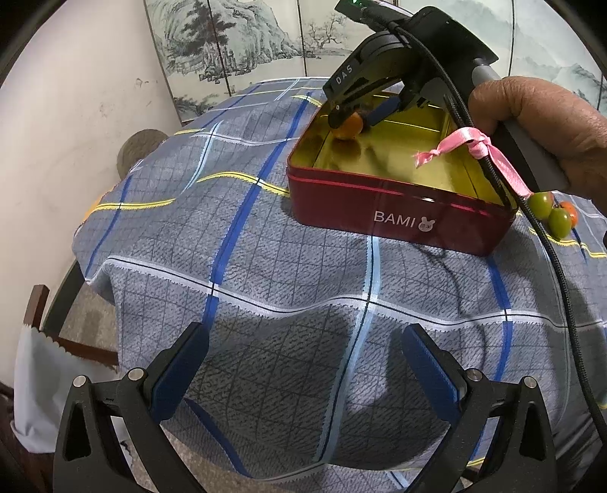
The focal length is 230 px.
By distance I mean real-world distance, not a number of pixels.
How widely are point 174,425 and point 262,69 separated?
1.422m

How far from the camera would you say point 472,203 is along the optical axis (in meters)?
0.117

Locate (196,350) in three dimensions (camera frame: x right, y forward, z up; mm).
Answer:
(-47, 88, -41)

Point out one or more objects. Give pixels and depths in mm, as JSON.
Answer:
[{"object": "tin", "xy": [398, 212], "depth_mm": 144}, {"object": "checked blue-grey cloth", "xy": [266, 266], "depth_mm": 157}]

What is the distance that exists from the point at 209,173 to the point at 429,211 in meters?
0.231

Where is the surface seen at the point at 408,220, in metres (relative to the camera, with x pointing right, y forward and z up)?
(0.071, 0.146, 0.025)

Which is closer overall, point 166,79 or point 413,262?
point 413,262

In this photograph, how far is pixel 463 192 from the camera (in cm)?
19.2

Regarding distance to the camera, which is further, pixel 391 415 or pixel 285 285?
pixel 285 285

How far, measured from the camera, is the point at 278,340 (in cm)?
10.8

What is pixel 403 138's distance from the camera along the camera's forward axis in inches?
10.27

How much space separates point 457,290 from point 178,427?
0.651 feet

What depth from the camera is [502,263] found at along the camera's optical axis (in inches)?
5.32

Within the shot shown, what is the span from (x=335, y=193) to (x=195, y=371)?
0.129 metres

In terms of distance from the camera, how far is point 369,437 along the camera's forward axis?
8.7cm

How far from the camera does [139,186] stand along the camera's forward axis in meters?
0.233

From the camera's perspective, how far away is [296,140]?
10.06 inches

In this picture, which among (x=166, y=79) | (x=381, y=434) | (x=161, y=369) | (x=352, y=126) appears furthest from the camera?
(x=166, y=79)
